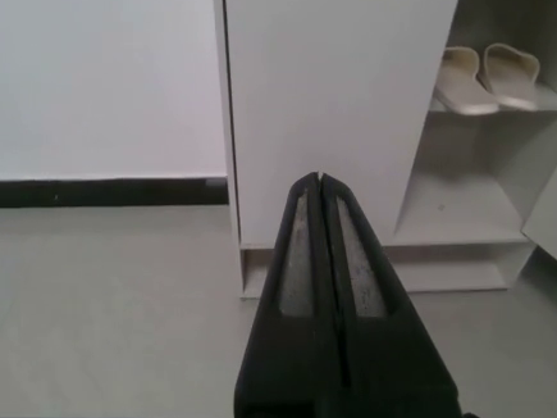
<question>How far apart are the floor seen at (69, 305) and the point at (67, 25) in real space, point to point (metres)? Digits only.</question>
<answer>0.430</answer>
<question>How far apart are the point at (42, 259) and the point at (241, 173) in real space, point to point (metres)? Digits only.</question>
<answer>0.461</answer>
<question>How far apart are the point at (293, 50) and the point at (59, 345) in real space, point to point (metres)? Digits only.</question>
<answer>0.537</answer>
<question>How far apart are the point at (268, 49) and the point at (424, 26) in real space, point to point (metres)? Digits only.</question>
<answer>0.153</answer>
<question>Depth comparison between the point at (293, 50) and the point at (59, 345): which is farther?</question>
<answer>point at (59, 345)</answer>
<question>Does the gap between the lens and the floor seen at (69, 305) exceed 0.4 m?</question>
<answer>Yes.</answer>
